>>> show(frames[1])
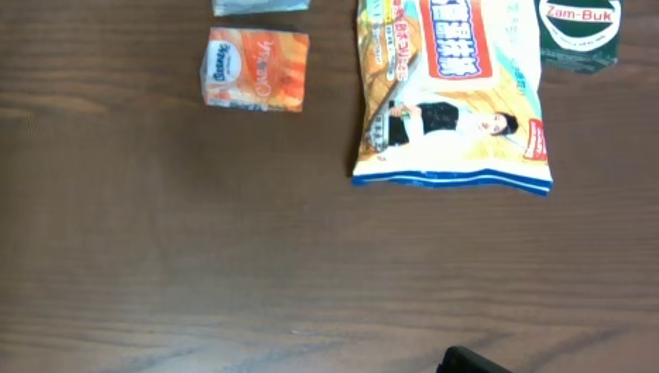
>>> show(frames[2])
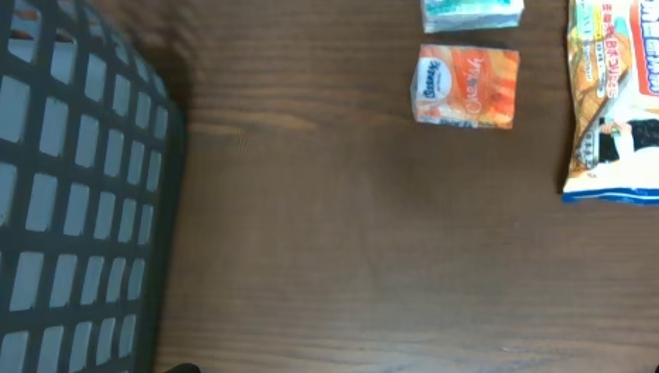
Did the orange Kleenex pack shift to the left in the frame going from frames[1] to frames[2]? no
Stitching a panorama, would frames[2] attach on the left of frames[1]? yes
